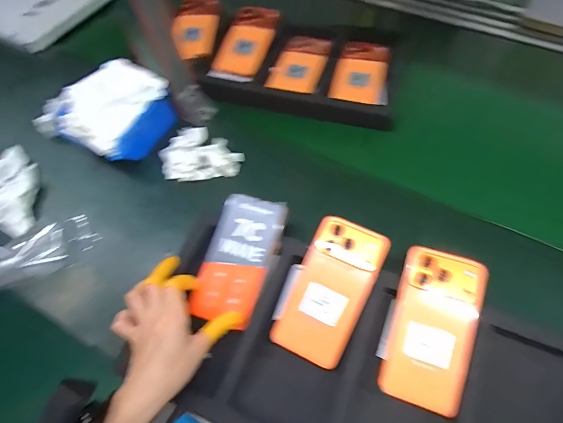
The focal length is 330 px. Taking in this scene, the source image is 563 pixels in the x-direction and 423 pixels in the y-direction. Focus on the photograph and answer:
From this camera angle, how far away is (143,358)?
31.8 cm

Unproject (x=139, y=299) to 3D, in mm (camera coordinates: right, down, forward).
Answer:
(-150, 94, 350)

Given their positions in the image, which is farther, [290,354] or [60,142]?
[60,142]

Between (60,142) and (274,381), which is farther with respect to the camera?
(60,142)

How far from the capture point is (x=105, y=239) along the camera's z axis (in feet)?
1.597

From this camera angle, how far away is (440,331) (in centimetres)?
34.3

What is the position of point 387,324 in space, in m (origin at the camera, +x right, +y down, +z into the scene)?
(0.119, 0.127, 0.361)

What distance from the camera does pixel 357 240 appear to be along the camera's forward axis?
1.273 ft

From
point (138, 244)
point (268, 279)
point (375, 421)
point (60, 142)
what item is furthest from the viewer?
point (60, 142)

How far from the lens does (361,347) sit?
13.95 inches

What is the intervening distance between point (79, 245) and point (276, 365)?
1.034ft

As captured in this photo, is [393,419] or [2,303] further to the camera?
[2,303]

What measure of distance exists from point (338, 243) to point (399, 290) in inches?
3.39

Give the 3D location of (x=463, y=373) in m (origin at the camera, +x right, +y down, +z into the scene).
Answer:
(0.188, 0.167, 0.327)

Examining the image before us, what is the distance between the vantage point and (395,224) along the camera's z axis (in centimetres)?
45.2

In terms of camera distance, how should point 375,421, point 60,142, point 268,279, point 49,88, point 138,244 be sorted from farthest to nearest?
point 49,88, point 60,142, point 138,244, point 268,279, point 375,421

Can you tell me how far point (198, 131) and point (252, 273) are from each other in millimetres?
264

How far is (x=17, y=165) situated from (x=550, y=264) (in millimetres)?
754

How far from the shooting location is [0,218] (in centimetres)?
47.5

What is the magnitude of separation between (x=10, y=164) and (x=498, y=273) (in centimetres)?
71.4

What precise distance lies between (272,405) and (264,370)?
0.036 m

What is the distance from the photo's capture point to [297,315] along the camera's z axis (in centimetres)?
37.3

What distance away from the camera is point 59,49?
686 mm
